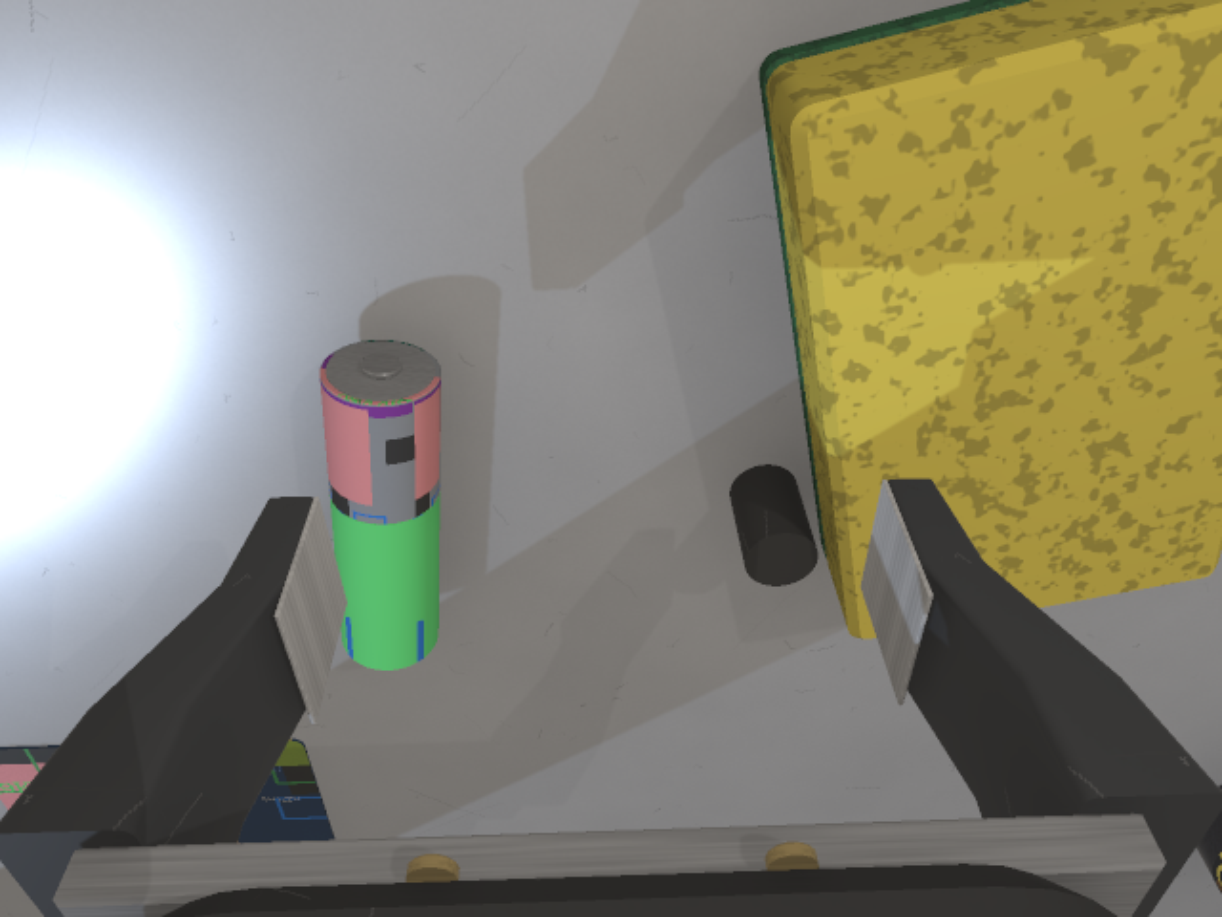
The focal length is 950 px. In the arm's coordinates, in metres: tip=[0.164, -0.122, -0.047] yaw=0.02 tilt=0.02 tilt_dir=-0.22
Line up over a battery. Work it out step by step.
Battery: at (384, 497)
Going straight down, the gripper lands at: (594, 370)
Offset right in the picture ≈ -0.039 m
Offset up in the picture ≈ -0.012 m
Picture right, in the arm's axes = (cos(yaw), sin(yaw)) = (cos(0.02), sin(0.02)) = (1.000, 0.020)
Picture up, in the arm's axes = (-sin(yaw), cos(yaw)) = (-0.020, 1.000)
Move = offset right × picture right + offset up × picture up = -0.039 × (1.000, 0.020) + (-0.012) × (-0.020, 1.000) = (-0.039, -0.013) m
New position = tip + move = (0.164, -0.122) + (-0.039, -0.013) = (0.125, -0.135) m
Length of the move = √((-0.039)² + (-0.013)²) = 0.041 m
Lined up before the move (within 0.02 m)? 0.041 ≥ 0.02, so no
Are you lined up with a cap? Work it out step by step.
Cap: at (772, 526)
Going straight down, the gripper lands at: (594, 370)
Offset right in the picture ≈ 0.034 m
Offset up in the picture ≈ -0.025 m
Picture right, in the arm's axes = (cos(yaw), sin(yaw)) = (cos(0.02), sin(0.02)) = (1.000, 0.020)
Picture up, in the arm's axes = (-sin(yaw), cos(yaw)) = (-0.020, 1.000)
Move = offset right × picture right + offset up × picture up = 0.034 × (1.000, 0.020) + (-0.025) × (-0.020, 1.000) = (0.035, -0.024) m
New position = tip + move = (0.164, -0.122) + (0.035, -0.024) = (0.199, -0.146) m
Length of the move = √(0.035² + (-0.024)²) = 0.042 m
Lined up (within 0.02 m)? 0.042 ≥ 0.02, so no
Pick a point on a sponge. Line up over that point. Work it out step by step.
Sponge: at (1011, 283)
Going straight down, the gripper lands at: (594, 370)
Offset right in the picture ≈ 0.063 m
Offset up in the picture ≈ 0.031 m
Picture right, in the arm's axes = (cos(yaw), sin(yaw)) = (cos(0.02), sin(0.02)) = (1.000, 0.020)
Picture up, in the arm's axes = (-sin(yaw), cos(yaw)) = (-0.020, 1.000)
Move = offset right × picture right + offset up × picture up = 0.063 × (1.000, 0.020) + 0.031 × (-0.020, 1.000) = (0.062, 0.032) m
New position = tip + move = (0.164, -0.122) + (0.062, 0.032) = (0.226, -0.090) m
Length of the move = √(0.062² + 0.032²) = 0.070 m
Lined up before the move (within 0.02 m)? 0.070 ≥ 0.02, so no
